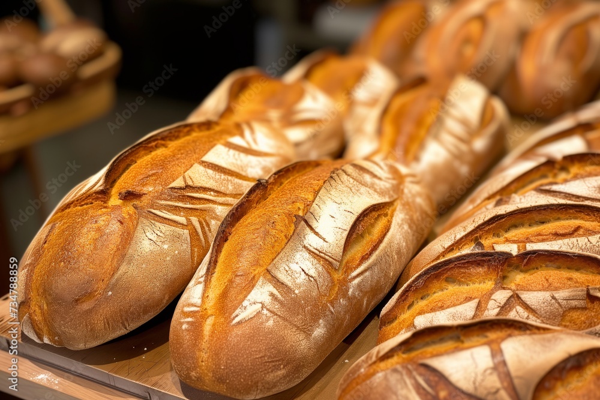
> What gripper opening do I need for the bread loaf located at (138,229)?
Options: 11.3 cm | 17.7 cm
11.3 cm
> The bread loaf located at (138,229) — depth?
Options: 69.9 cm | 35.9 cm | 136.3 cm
69.9 cm
